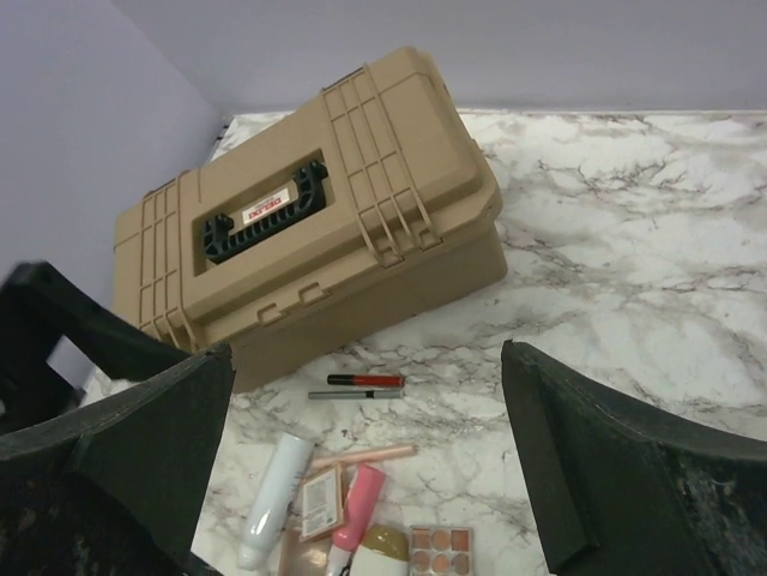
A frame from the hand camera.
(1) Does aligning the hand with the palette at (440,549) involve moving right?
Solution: yep
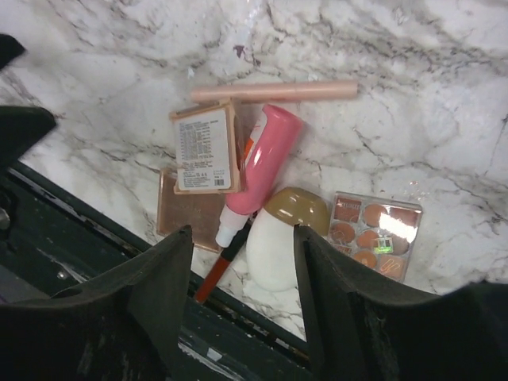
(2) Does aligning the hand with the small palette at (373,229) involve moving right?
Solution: yep
